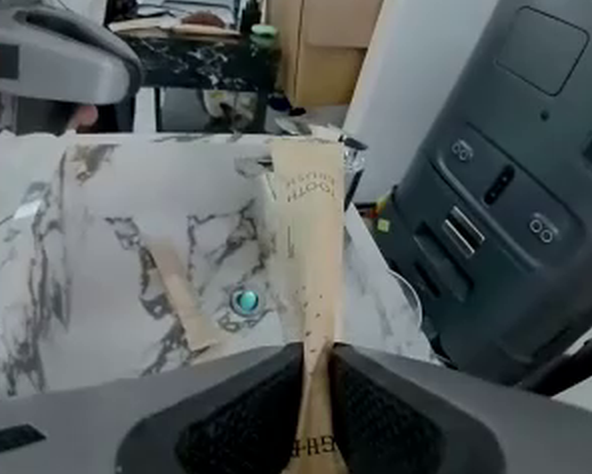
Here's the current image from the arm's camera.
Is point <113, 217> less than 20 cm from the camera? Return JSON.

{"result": false}

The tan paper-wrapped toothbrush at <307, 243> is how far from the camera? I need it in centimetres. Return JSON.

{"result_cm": 13.1}

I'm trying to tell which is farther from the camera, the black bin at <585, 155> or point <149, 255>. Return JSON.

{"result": "point <149, 255>"}

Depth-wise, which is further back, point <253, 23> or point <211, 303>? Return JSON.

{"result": "point <253, 23>"}

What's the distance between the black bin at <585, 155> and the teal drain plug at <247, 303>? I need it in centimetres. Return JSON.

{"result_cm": 58.9}

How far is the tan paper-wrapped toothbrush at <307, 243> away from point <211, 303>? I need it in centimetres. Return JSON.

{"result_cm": 38.9}

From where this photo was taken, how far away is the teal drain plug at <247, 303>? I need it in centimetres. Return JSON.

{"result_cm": 49.3}

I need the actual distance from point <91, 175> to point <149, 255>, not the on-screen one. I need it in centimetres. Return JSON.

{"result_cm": 16.7}

